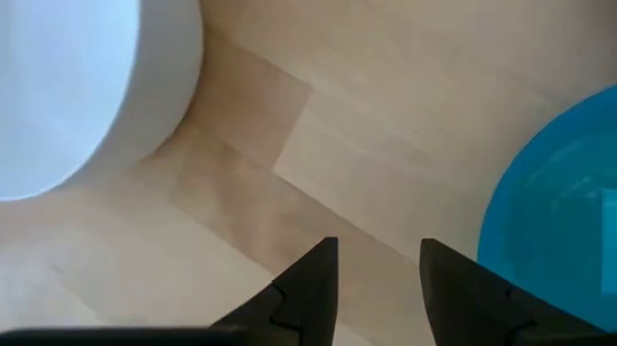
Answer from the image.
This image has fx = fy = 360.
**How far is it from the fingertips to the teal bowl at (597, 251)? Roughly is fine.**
The gap is 10 centimeters.

